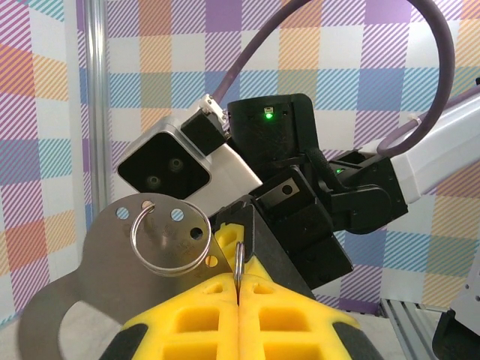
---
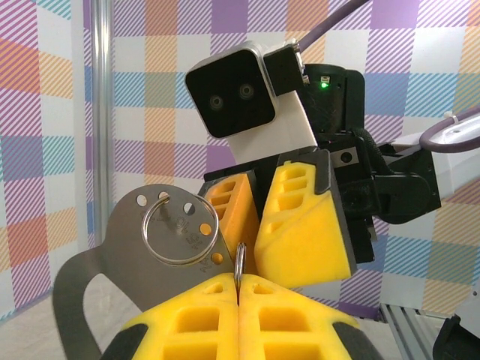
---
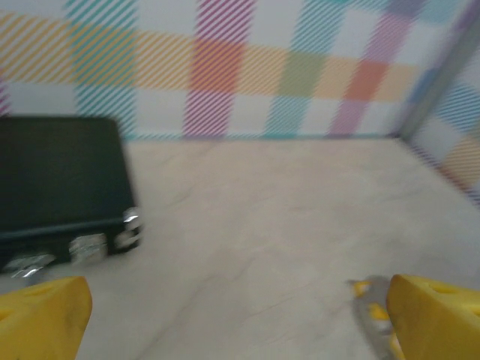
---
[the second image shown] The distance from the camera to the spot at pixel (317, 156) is 14.2 cm.
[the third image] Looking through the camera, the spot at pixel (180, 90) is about 50.5 cm away.
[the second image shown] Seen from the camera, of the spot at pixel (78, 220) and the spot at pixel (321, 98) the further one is the spot at pixel (78, 220).
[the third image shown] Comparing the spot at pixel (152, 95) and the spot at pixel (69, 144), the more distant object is the spot at pixel (152, 95).
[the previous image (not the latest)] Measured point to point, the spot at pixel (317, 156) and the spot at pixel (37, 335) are 60.6 cm apart.
